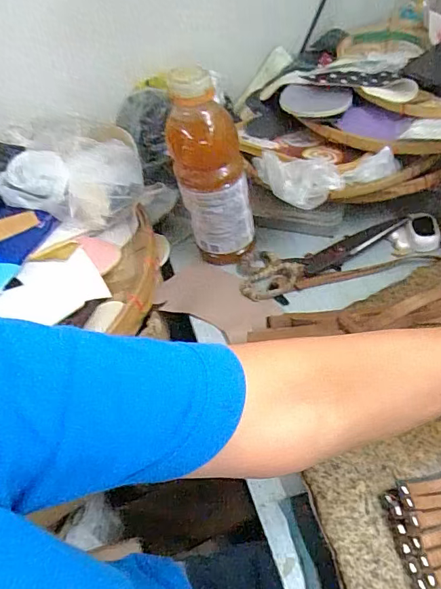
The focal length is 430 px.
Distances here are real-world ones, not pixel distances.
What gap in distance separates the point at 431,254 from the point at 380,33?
34.2 cm

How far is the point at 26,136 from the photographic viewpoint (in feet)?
2.16

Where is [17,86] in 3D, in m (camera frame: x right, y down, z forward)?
(-0.226, -0.242, 0.632)

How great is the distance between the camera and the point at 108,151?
23.09 inches

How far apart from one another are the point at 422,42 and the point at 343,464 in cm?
59.6

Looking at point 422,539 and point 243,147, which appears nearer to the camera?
point 422,539

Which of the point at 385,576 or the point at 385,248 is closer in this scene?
the point at 385,576

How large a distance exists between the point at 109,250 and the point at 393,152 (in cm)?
34.4

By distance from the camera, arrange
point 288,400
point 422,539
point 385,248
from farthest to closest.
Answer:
point 385,248 → point 422,539 → point 288,400

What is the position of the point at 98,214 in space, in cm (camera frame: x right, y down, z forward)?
(-12.5, -8.4, 55.5)

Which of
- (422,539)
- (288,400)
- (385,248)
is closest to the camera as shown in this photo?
(288,400)

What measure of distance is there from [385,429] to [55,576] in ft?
0.61

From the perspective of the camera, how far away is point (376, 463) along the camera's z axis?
1.010 feet

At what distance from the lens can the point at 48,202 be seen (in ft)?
1.87

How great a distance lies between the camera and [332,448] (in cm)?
23.8

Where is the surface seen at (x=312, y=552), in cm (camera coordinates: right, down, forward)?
(7.3, 19.9, 30.1)

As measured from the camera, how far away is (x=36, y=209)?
57.4cm

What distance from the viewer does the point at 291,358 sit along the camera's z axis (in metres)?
0.24

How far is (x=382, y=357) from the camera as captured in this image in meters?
0.24

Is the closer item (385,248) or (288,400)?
(288,400)

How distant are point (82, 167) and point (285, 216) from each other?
0.797 ft

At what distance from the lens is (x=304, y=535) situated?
0.31 metres

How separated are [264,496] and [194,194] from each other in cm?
30.5
